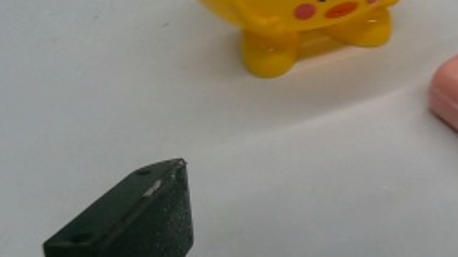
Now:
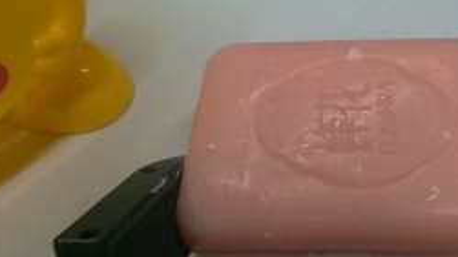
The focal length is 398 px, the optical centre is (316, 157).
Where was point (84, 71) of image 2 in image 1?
[378, 15]
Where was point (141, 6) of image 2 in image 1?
out of view
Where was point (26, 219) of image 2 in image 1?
[327, 75]
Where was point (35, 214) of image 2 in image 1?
[332, 74]
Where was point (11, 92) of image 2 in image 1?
[374, 5]
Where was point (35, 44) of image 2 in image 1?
out of view
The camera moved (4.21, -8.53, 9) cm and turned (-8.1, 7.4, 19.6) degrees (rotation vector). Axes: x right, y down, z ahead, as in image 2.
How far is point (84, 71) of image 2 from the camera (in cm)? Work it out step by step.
In image 1: (378, 15)
Lens distortion: small
Without the rotation = (378, 15) rotated by (8.1, -7.4, -19.6) degrees = (265, -55)
Parallax in x = 265 − 84 = 181 px
Pixels from centre = 265 − 316 = -51 px
Depth = (focal length × move right − pixels from centre × move ahead) ÷ parallax = (398 × 4.21 − (-51) × 9) ÷ 181 = (1675.58 − (-459)) ÷ 181 = 2134.58 ÷ 181 = 11.8 cm
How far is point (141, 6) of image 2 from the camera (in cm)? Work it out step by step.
In image 1: out of view, so can't triangulate
Depth ≈ 14.7 cm
